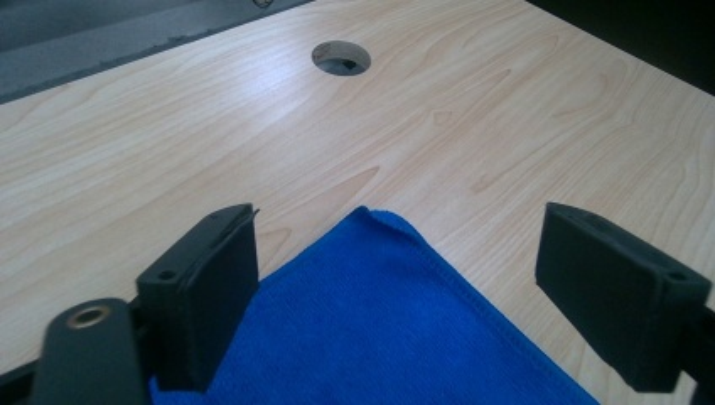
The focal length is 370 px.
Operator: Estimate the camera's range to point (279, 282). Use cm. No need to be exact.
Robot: about 18 centimeters
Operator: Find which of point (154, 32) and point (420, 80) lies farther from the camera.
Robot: point (154, 32)
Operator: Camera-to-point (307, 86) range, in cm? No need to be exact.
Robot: about 28 centimeters
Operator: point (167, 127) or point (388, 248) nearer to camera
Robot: point (388, 248)
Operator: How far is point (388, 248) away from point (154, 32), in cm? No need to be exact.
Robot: about 139 centimeters
